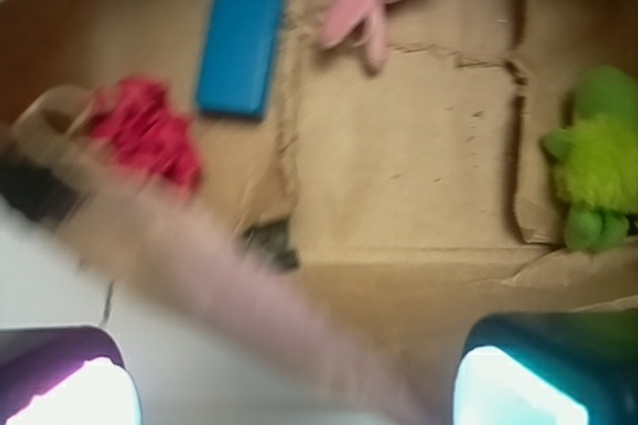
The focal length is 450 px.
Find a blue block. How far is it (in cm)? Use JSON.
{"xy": [239, 54], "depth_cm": 20.7}
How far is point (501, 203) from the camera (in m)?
0.219
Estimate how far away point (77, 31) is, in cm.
20.3
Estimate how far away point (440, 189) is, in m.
0.221
